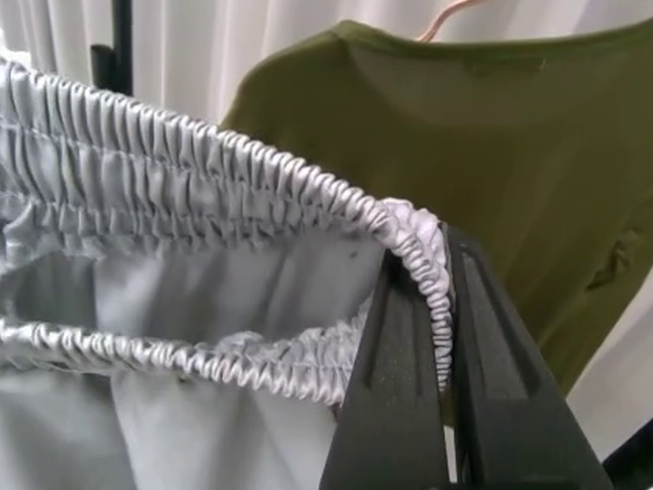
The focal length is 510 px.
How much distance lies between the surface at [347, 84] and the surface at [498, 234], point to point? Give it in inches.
7.5 in

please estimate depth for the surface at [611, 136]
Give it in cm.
36.7 cm

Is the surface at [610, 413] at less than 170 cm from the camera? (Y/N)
Y

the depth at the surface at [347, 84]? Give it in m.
0.312 m

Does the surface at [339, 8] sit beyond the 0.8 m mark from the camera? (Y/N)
Y

